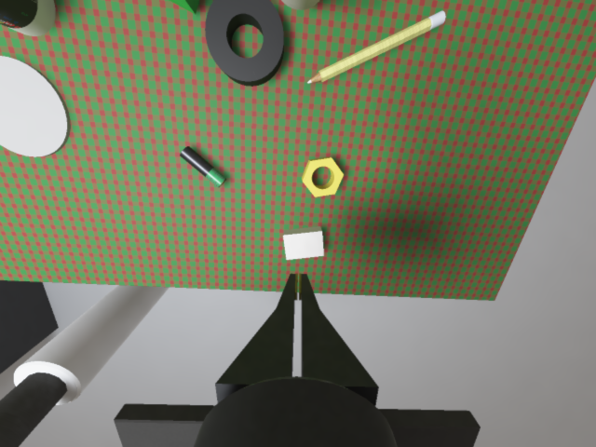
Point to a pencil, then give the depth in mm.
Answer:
(380,47), 210 mm

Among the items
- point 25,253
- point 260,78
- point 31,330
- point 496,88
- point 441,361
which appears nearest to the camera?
point 260,78

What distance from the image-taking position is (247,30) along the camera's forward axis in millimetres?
209

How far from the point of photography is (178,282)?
298 mm

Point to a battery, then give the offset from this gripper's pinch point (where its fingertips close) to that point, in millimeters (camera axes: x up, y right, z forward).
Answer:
[203,166], offset (104, -100, 51)

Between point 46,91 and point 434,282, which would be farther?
point 434,282

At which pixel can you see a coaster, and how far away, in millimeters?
(31, 111), 221 millimeters

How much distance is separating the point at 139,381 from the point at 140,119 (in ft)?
5.807

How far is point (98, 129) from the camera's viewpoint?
23.2cm

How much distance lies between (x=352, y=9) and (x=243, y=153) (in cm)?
16.8

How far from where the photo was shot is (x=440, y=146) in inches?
9.88

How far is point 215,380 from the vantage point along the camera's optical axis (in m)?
1.393

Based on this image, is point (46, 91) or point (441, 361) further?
point (441, 361)

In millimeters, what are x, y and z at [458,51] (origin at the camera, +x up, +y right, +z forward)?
(171, 160, 221)

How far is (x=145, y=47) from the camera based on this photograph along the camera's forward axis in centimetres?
21.1

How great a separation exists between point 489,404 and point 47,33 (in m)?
2.552

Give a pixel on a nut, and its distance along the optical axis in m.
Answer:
(331, 182), 0.245 m

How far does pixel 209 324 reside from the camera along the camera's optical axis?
1.245m

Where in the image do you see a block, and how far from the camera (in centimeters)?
(304, 242), 26.6 centimeters

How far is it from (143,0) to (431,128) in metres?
0.304

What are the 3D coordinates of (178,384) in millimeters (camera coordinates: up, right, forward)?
(-1005, -749, 1392)

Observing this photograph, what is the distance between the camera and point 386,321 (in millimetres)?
1285
